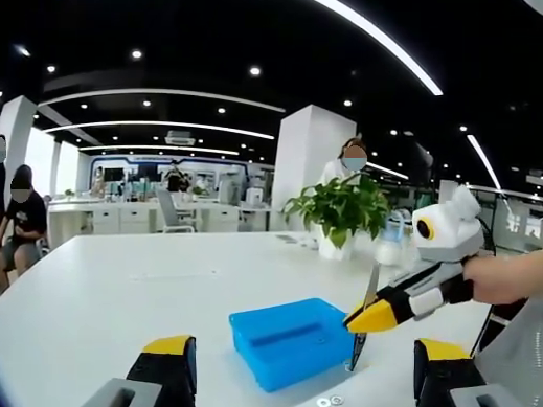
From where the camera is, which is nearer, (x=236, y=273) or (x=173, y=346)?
(x=173, y=346)

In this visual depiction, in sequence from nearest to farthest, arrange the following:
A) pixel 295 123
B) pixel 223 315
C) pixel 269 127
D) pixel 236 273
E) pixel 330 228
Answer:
1. pixel 223 315
2. pixel 236 273
3. pixel 330 228
4. pixel 295 123
5. pixel 269 127

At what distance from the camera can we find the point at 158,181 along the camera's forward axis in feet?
15.86

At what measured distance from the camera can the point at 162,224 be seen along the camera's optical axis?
259.9 cm

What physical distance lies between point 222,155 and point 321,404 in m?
5.44

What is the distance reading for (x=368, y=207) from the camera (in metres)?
0.69

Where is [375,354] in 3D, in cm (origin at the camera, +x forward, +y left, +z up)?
(25.4, -15.4, -23.1)

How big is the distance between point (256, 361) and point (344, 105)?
3637 mm

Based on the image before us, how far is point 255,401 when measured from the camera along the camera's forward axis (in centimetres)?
17.6

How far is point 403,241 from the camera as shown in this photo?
718 mm

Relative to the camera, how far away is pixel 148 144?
489.9cm

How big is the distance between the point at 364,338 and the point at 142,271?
1.916 ft

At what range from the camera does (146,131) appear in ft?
15.29

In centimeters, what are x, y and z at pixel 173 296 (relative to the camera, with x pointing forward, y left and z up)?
(41.8, 22.3, -19.2)

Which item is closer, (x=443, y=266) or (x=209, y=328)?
(x=443, y=266)

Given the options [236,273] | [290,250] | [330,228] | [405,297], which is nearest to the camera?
[405,297]

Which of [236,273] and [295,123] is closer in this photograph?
[236,273]

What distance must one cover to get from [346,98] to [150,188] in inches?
170.83

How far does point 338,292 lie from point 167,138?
5535 millimetres

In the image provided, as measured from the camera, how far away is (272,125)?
4.71 metres

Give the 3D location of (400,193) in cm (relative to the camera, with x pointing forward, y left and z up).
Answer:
(406.4, -266.3, 28.8)

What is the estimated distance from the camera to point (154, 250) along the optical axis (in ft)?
2.40

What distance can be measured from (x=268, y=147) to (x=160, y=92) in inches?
113.87
